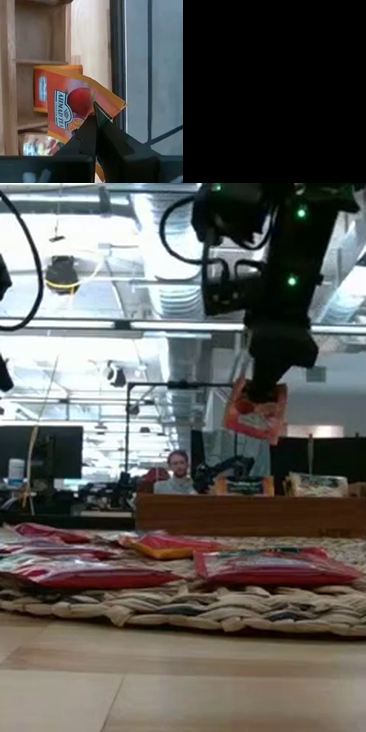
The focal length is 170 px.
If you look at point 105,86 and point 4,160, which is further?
point 105,86

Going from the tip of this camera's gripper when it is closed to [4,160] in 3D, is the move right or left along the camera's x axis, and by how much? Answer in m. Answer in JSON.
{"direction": "left", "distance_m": 0.022}

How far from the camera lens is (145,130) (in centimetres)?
193.8

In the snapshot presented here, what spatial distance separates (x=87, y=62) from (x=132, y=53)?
1467 millimetres

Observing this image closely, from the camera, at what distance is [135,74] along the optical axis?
172.8cm

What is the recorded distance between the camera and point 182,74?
91.59 inches

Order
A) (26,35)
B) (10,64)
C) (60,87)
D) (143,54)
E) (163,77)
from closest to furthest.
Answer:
(60,87)
(10,64)
(26,35)
(143,54)
(163,77)

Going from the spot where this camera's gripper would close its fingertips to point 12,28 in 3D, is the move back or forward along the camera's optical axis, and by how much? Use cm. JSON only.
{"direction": "forward", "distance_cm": 6.4}

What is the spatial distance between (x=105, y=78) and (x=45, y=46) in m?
0.135

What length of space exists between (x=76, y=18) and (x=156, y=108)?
6.408 feet

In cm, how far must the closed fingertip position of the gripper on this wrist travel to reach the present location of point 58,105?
3.1

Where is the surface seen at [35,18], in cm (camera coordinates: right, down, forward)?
(-7.7, -10.1, 22.2)

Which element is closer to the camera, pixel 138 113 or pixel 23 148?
pixel 23 148

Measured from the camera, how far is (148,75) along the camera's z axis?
1.859 meters

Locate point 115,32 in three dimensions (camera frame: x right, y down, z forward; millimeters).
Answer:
(45, -111, 317)

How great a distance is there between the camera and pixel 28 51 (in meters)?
0.224

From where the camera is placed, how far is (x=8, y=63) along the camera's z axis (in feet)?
0.585

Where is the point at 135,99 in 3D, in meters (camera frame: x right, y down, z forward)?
(0.464, 0.088, 1.773)

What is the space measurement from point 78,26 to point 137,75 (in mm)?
1546

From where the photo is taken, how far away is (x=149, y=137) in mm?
2009

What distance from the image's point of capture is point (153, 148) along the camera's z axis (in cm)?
208.5

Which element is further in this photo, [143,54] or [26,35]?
[143,54]

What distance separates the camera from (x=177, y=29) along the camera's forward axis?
2.131 m

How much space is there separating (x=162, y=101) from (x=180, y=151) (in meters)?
1.012

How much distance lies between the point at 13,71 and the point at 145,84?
5.892ft

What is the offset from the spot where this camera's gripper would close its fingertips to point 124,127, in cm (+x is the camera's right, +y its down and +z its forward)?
(6.5, 5.7, 24.0)

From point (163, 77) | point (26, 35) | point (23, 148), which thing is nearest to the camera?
point (23, 148)
